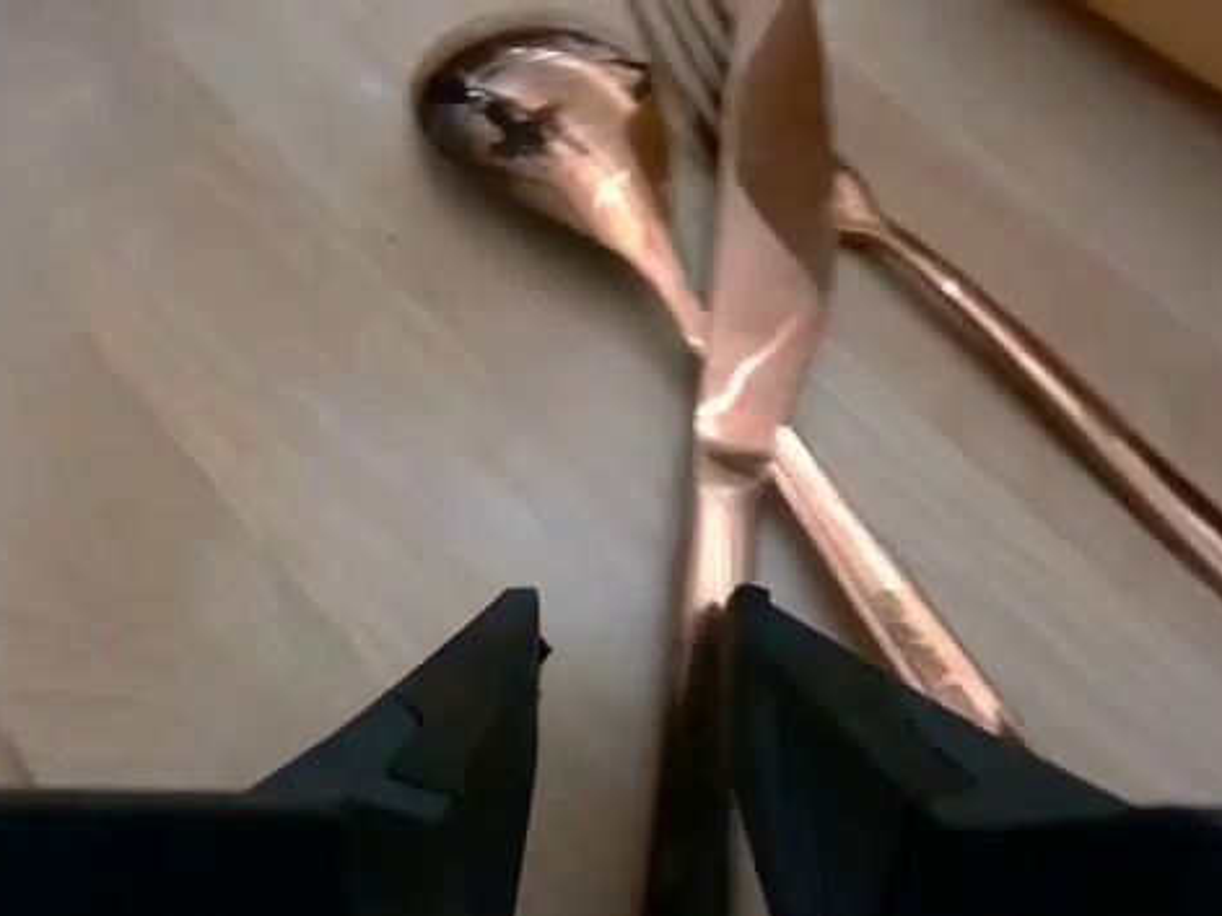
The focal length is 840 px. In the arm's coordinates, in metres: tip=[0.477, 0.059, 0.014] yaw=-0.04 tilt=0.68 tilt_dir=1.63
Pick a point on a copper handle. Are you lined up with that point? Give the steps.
Copper handle: at (704, 652)
Spot straight below the gripper: (630, 635)
Error right in the picture ≈ 0.011 m
Error up in the picture ≈ -0.004 m
Picture right, in the arm's axes = (cos(yaw), sin(yaw)) = (cos(-0.04), sin(-0.04)) = (0.999, -0.040)
Picture up, in the arm's axes = (-sin(yaw), cos(yaw)) = (0.040, 0.999)
Move = error right * picture right + error up * picture up = 0.011 * (0.999, -0.040) + (-0.004) * (0.040, 0.999) = (0.011, -0.004) m
Goal = tip + move = (0.477, 0.059) + (0.011, -0.004) = (0.488, 0.055) m
Length of the move = sqrt(0.011^2 + (-0.004)^2) = 0.012 m
Lined up (within 0.02 m)? 0.012 < 0.02, so yes
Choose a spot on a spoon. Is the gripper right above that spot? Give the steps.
Spoon: at (530, 110)
Spot straight below the gripper: (630, 635)
Error right in the picture ≈ -0.015 m
Error up in the picture ≈ 0.089 m
Picture right, in the arm's axes = (cos(yaw), sin(yaw)) = (cos(-0.04), sin(-0.04)) = (0.999, -0.040)
Picture up, in the arm's axes = (-sin(yaw), cos(yaw)) = (0.040, 0.999)
Move = error right * picture right + error up * picture up = -0.015 * (0.999, -0.040) + 0.089 * (0.040, 0.999) = (-0.011, 0.090) m
Goal = tip + move = (0.477, 0.059) + (-0.011, 0.090) = (0.466, 0.149) m
Length of the move = sqrt((-0.011)^2 + 0.090^2) = 0.091 m
Lined up (within 0.02 m)? 0.091 >= 0.02, so no
